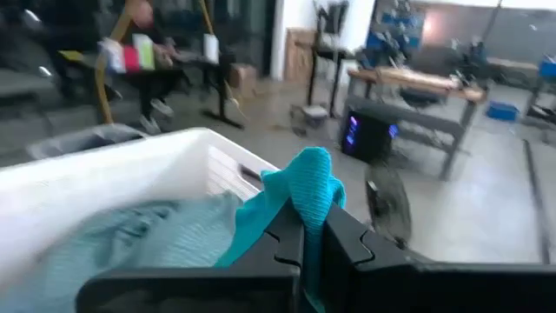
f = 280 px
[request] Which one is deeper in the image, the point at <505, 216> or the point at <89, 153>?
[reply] the point at <505, 216>
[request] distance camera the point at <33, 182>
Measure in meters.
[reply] 0.33m
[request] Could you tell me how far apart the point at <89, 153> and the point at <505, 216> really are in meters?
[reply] 2.85m
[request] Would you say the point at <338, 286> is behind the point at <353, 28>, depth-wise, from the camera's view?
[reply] no
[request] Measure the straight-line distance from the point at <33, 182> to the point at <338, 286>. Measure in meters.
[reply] 0.41m
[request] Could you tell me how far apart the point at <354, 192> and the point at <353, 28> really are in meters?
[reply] 2.68m
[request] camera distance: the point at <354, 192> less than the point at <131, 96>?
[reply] yes
